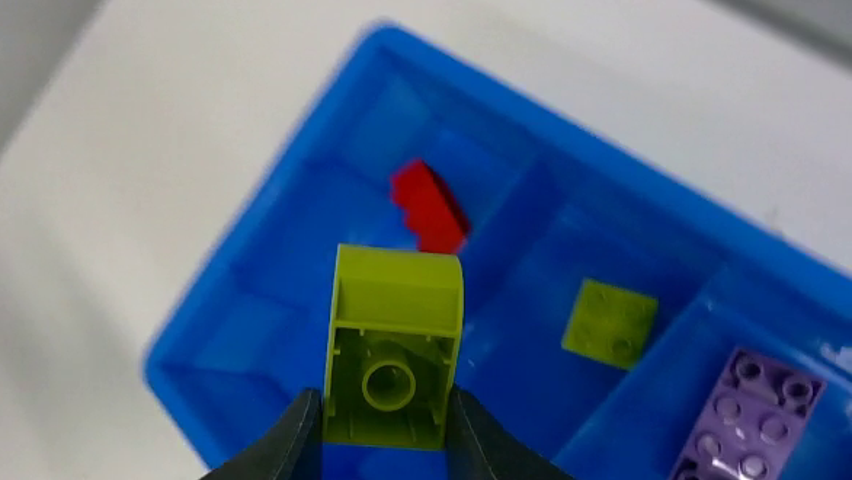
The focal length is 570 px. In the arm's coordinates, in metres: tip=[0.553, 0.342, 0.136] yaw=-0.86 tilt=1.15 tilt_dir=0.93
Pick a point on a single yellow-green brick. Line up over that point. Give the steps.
Single yellow-green brick: pixel (397, 319)
Where the gripper would land: (386, 401)
Offset right in the picture ≈ 0.011 m
Offset up in the picture ≈ 0.018 m
Picture right, in the arm's axes = (cos(yaw), sin(yaw)) = (cos(-0.86), sin(-0.86)) = (0.652, -0.758)
Picture up, in the arm's axes = (-sin(yaw), cos(yaw)) = (0.758, 0.652)
Move = offset right × picture right + offset up × picture up = 0.011 × (0.652, -0.758) + 0.018 × (0.758, 0.652) = (0.021, 0.003) m
Goal = tip + move = (0.553, 0.342) + (0.021, 0.003) = (0.574, 0.345) m
Distance to move = √(0.021² + 0.003²) = 0.021 m
Lined up before moving (within 0.02 m)? 0.021 ≥ 0.02, so no
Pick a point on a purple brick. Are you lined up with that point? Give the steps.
Purple brick: pixel (739, 425)
Where the gripper would land: (386, 401)
Offset right in the picture ≈ 0.091 m
Offset up in the picture ≈ -0.003 m
Picture right, in the arm's axes = (cos(yaw), sin(yaw)) = (cos(-0.86), sin(-0.86)) = (0.652, -0.758)
Picture up, in the arm's axes = (-sin(yaw), cos(yaw)) = (0.758, 0.652)
Move = offset right × picture right + offset up × picture up = 0.091 × (0.652, -0.758) + (-0.003) × (0.758, 0.652) = (0.057, -0.071) m
Goal = tip + move = (0.553, 0.342) + (0.057, -0.071) = (0.610, 0.271) m
Distance to move = √(0.057² + (-0.071)²) = 0.091 m
Lined up (within 0.02 m)? 0.091 ≥ 0.02, so no
